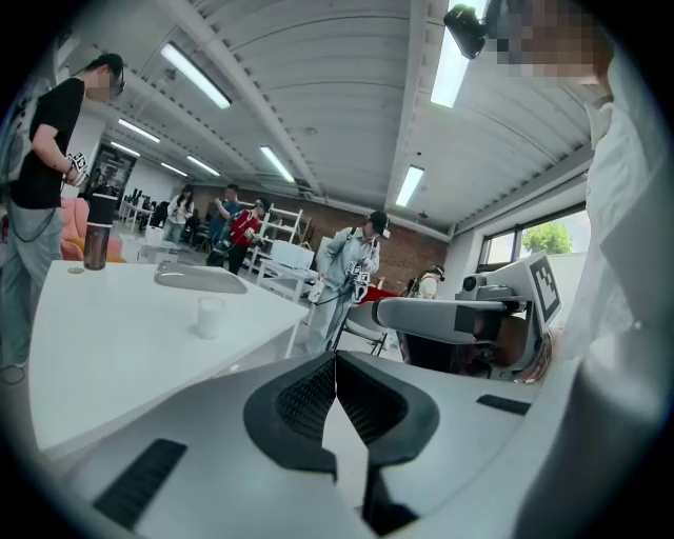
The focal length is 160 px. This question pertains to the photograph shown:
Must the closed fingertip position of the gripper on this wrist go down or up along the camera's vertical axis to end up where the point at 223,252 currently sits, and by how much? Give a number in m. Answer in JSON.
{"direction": "up", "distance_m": 0.315}

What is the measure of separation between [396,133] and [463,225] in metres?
2.684

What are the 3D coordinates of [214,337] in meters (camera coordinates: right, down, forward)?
(-0.277, 0.150, 0.296)

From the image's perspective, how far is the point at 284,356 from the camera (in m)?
0.683

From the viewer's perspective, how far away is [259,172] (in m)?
3.945

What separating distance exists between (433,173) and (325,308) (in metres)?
2.690

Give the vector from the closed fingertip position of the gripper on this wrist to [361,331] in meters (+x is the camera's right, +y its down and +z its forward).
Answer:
(0.250, 0.547, 1.428)

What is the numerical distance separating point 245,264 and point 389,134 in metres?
4.693

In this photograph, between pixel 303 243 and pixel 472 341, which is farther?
pixel 303 243

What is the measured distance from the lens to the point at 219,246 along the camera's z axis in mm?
1860

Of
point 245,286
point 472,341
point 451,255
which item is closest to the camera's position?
point 472,341

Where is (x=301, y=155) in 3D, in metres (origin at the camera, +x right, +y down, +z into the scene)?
(-0.723, -2.458, 2.890)

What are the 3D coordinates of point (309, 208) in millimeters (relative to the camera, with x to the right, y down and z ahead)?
(-809, -1885, 4568)

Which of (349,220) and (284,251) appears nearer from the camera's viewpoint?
(284,251)

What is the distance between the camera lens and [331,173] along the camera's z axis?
3.319 meters

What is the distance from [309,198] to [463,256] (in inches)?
166.38

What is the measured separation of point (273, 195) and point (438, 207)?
4800 millimetres

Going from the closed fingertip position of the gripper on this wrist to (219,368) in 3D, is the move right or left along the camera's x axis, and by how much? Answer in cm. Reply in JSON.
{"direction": "left", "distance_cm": 23.6}

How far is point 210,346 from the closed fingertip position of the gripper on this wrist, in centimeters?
33.4

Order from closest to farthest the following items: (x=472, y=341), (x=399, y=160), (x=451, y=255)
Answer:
(x=472, y=341) → (x=399, y=160) → (x=451, y=255)

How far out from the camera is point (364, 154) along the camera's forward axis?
93.13 inches

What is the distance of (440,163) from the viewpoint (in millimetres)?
1875

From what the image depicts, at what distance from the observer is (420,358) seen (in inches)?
5.49

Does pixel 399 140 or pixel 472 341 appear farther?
pixel 399 140

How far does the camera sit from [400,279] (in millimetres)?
4070

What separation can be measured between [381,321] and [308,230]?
463.6 cm

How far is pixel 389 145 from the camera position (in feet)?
6.493
